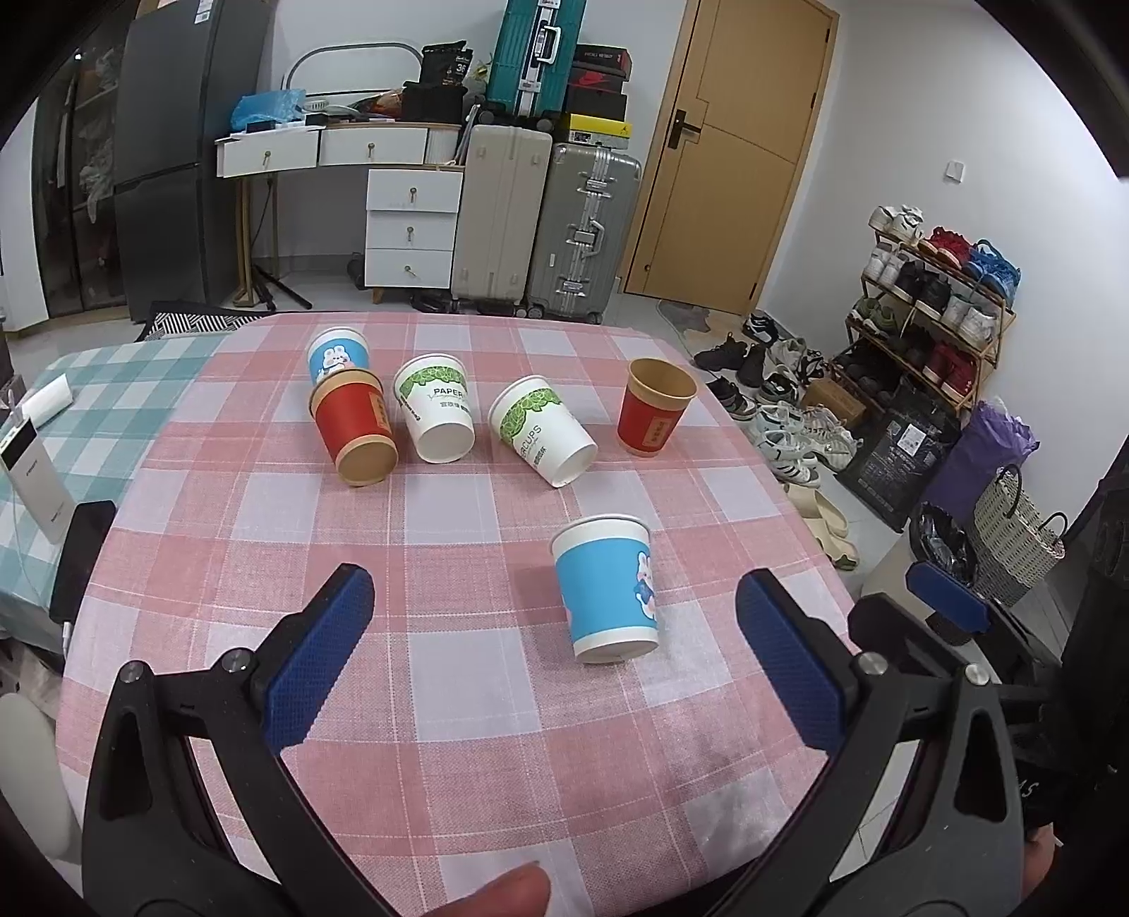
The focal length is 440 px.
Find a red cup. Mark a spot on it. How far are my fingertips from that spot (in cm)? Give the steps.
Where the fingertips would meet: pixel (552, 557), depth ≈ 13.1 cm
Red cup: pixel (660, 405), depth ≈ 40.1 cm
Ahead = object depth − fingertip depth = 40.1 − 13.1 = 27.0 cm
Right of the fingertips ≈ 10.1 cm
Down from the fingertips ≈ -7.1 cm
Total distance = √(ahead² + right² + down²) = √(27.0² + 10.1² + (-7.1)²) = 29.7 cm
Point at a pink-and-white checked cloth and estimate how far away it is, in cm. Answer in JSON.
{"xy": [464, 750], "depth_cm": 20.5}
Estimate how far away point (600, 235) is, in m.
1.524
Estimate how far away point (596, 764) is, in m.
0.210
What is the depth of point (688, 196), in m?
1.952
